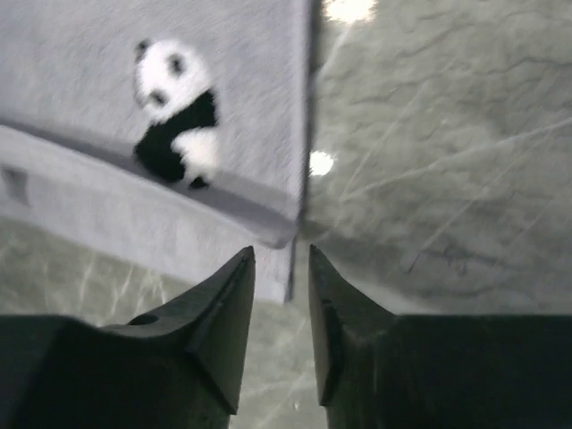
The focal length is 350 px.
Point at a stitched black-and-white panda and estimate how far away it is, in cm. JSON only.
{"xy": [177, 151], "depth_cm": 17.3}
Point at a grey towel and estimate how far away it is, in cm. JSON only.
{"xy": [98, 85], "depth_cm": 17.8}
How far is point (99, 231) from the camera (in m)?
0.221
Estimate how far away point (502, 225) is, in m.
0.131
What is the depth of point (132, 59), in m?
0.165
